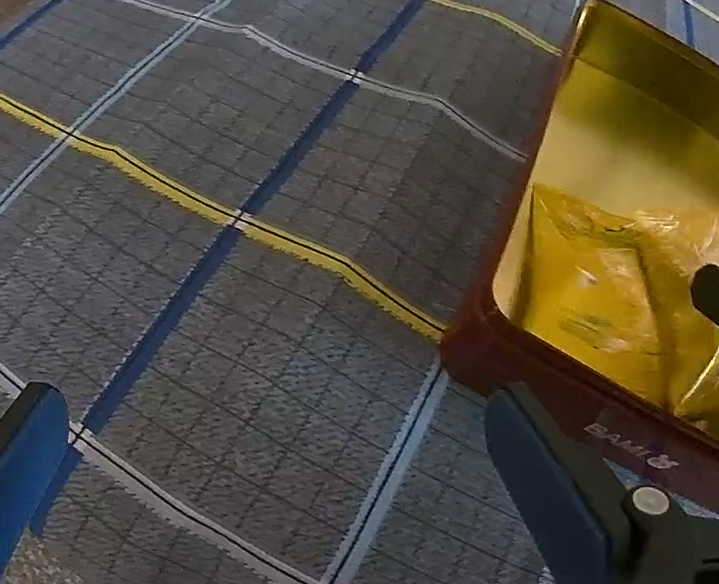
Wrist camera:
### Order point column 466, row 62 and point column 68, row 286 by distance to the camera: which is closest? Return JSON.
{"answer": "point column 68, row 286"}

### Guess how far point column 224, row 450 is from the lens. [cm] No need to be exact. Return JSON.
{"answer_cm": 18}

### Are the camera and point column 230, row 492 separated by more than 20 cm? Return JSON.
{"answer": false}

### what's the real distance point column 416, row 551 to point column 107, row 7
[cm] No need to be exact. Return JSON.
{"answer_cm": 34}

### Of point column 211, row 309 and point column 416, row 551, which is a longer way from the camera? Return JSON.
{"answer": "point column 211, row 309"}

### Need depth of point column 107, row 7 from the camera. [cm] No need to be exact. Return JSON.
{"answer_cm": 28}

